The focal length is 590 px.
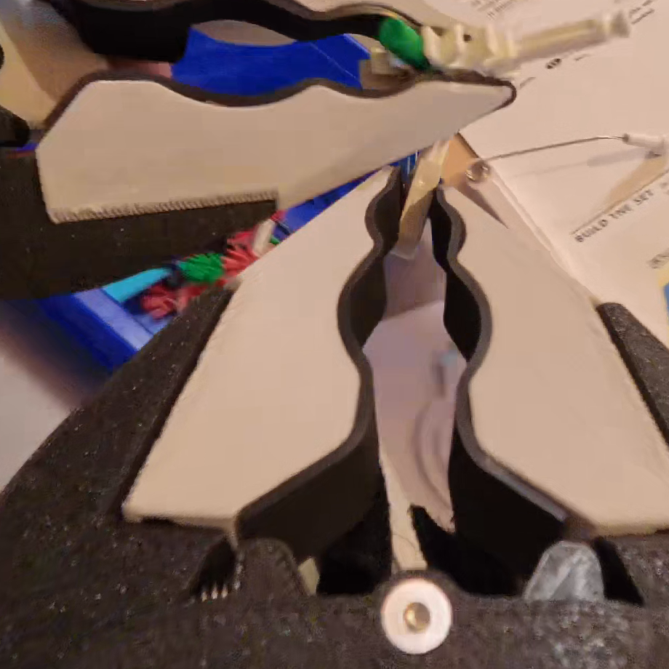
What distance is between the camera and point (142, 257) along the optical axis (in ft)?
0.382

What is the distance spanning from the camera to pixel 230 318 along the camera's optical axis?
9.4 centimetres

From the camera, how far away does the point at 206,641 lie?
0.057 m

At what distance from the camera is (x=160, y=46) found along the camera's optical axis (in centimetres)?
12.8

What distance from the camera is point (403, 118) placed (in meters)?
0.119

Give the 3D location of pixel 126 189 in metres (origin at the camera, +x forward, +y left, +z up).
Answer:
(0.113, 0.038, 0.028)

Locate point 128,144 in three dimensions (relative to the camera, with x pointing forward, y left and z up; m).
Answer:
(0.111, 0.037, 0.037)

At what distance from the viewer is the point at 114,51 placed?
0.425 ft

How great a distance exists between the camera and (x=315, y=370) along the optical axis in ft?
0.275

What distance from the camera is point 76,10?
109 millimetres

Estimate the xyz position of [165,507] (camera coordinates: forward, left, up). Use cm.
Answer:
(7.1, 1.8, -1.8)

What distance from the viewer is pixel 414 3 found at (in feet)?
0.370
